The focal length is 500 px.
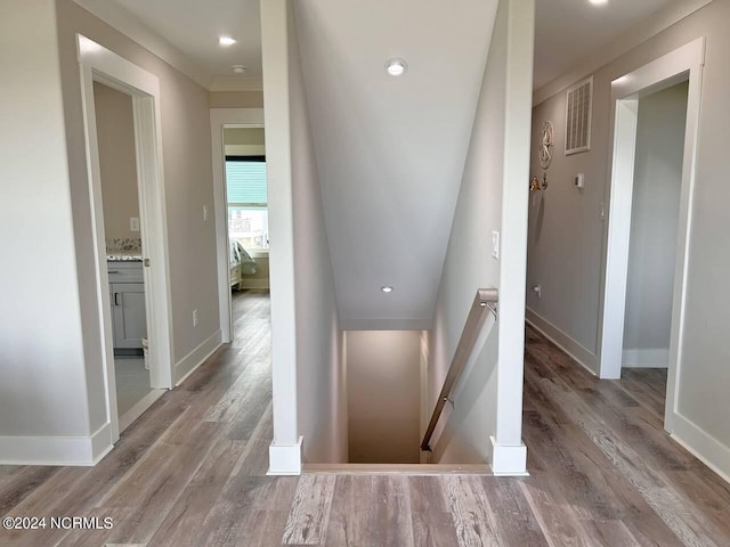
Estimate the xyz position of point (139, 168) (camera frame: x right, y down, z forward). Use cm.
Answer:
(-151, -71, 337)

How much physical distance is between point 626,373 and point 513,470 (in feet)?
6.42

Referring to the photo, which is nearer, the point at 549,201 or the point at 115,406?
the point at 115,406

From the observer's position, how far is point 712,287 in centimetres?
250

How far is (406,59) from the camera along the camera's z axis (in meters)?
2.55

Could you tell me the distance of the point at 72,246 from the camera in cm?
239

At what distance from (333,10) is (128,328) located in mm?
3199

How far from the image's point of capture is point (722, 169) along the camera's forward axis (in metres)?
2.45

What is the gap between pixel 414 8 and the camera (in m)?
2.34

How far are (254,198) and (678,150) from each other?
20.1 feet

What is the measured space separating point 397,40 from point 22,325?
231 cm

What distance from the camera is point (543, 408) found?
321 centimetres

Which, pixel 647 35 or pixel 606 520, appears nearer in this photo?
pixel 606 520

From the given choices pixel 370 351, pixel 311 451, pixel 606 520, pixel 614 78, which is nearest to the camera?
pixel 606 520

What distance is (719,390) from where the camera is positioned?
246 centimetres

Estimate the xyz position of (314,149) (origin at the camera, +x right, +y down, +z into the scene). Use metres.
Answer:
(-0.30, -0.74, 3.02)

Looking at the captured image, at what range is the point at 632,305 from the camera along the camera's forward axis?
3.93m

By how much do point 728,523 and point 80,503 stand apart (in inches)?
107

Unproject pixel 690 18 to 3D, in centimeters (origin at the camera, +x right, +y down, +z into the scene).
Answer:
(175, -137, 271)

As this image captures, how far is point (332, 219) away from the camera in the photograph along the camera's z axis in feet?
11.6

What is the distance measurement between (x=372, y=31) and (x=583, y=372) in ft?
9.57

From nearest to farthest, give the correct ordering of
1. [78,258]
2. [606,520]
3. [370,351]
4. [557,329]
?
[606,520], [78,258], [557,329], [370,351]
